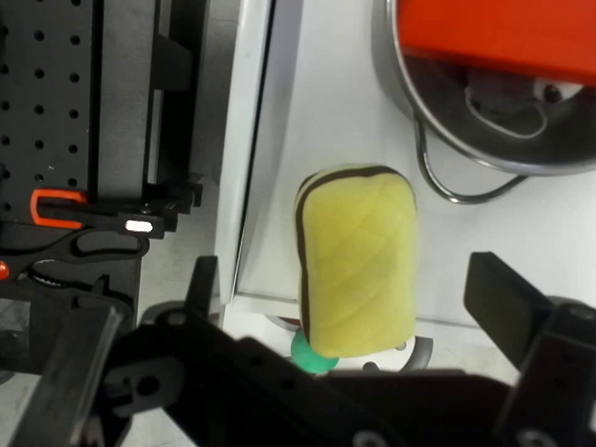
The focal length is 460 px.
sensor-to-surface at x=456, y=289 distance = 24.0 centimeters
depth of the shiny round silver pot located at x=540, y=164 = 16.9 centimeters
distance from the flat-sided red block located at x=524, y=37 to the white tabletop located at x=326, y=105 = 8.4 centimeters
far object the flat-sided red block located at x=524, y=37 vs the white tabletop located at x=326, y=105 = The white tabletop
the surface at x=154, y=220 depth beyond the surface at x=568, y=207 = 7.6 centimeters
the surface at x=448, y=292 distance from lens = 24.0 centimeters
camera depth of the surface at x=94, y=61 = 31.3 centimeters
